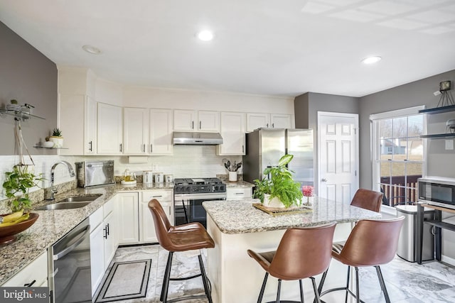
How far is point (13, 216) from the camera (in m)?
1.460
